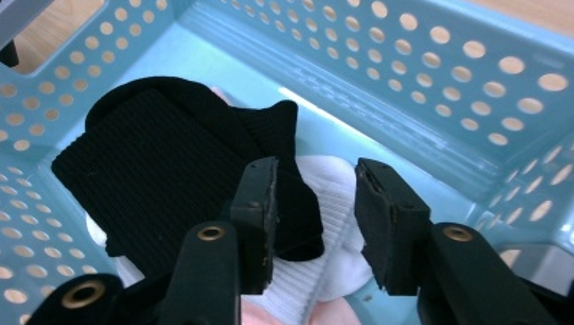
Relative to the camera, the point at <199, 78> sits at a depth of 23.7 centimetres.
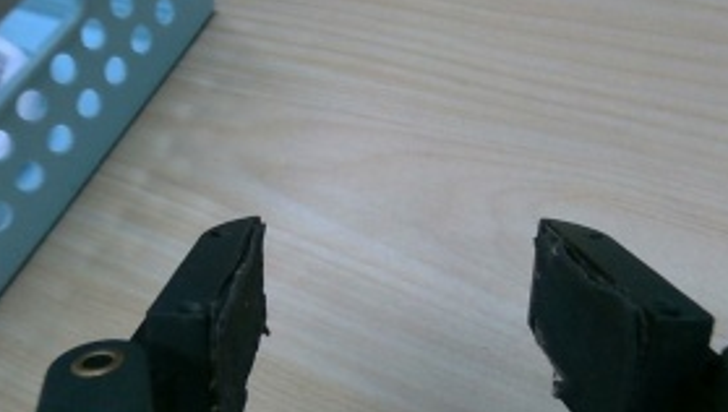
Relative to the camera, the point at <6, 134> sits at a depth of 15.5 centimetres.
